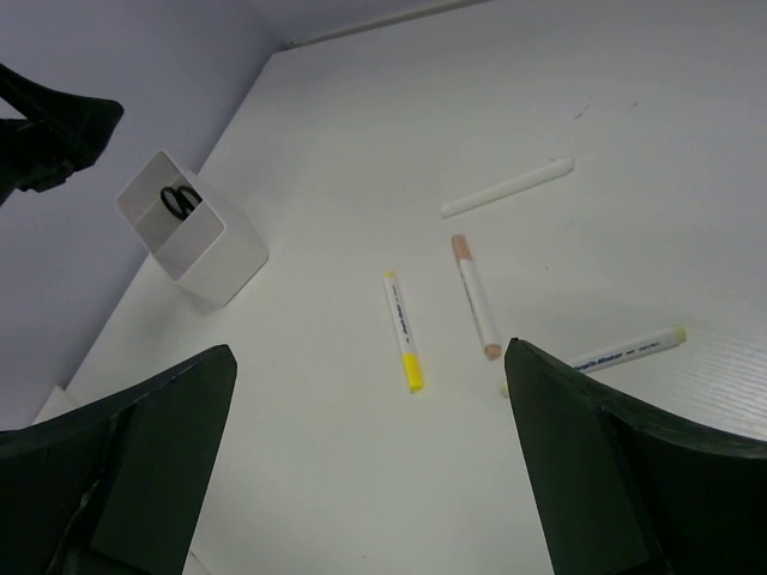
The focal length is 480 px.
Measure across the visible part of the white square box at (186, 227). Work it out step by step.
Real span ≈ 19.8 cm
Edges: (133, 180), (246, 281)
Span in pixels = √((246 − 133)² + (281 − 180)²) = 152 px
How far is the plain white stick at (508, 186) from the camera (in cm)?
41.2
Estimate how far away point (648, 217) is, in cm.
33.9
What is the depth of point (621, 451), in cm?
7.6
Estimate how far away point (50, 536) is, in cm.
6.8
